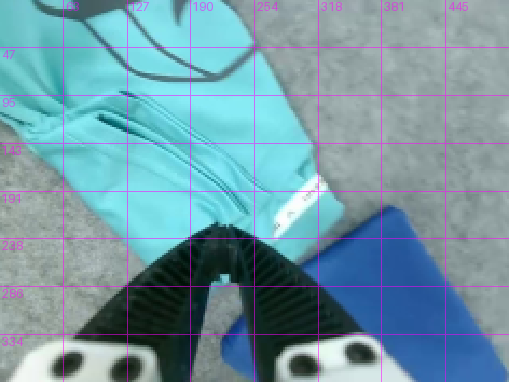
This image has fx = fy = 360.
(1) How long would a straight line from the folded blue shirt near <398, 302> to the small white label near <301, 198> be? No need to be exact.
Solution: ~119 millimetres
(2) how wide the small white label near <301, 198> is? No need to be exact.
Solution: ~11 millimetres
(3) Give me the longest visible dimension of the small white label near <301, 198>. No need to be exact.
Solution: ~42 millimetres
